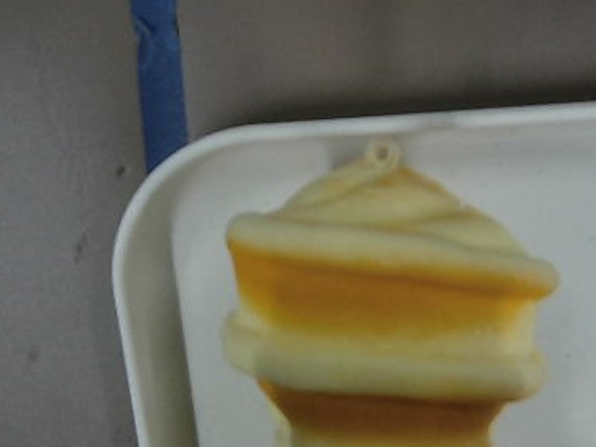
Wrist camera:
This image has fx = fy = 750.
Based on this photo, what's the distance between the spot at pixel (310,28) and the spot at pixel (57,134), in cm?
6.2
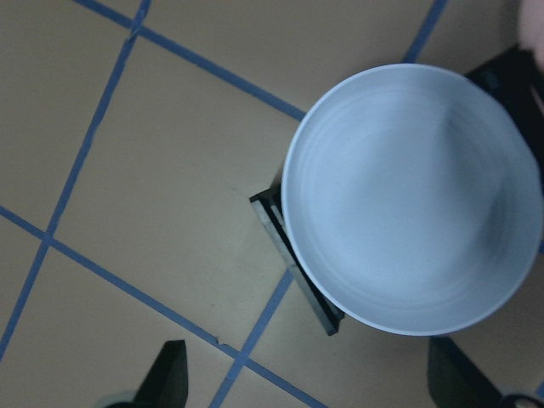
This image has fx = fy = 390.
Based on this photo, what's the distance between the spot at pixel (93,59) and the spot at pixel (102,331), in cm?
27.3
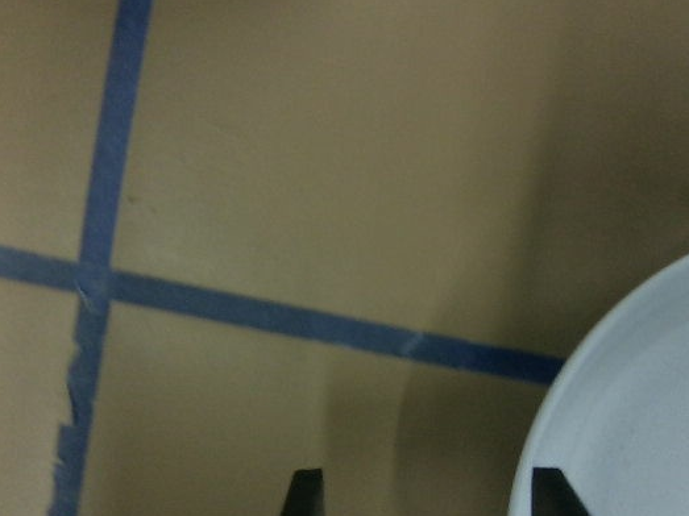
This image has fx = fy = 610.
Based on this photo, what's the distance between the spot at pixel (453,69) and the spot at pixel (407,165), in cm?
3.5
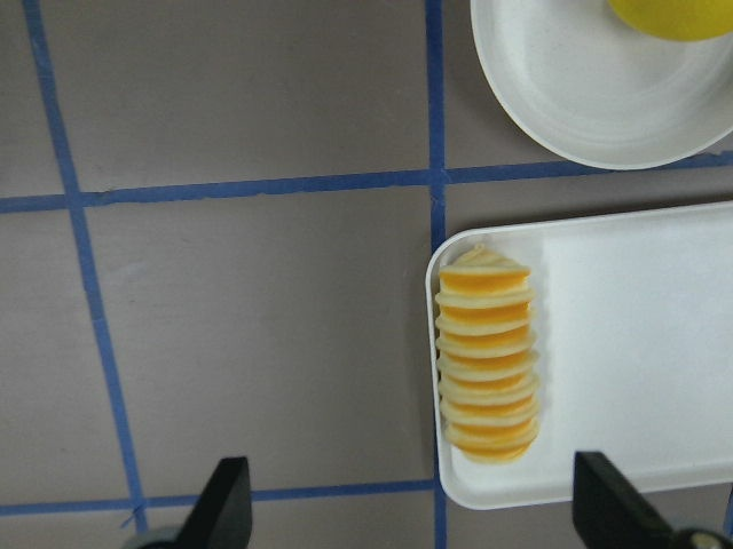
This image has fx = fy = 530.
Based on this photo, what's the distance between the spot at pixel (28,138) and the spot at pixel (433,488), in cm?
37.9
